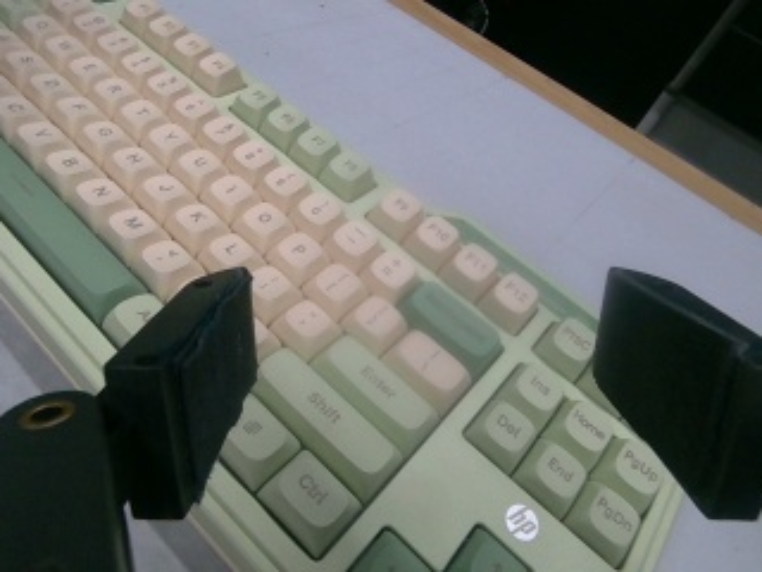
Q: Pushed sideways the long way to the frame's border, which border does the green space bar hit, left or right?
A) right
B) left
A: A
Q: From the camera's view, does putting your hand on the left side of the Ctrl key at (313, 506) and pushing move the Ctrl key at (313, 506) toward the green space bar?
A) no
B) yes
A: A
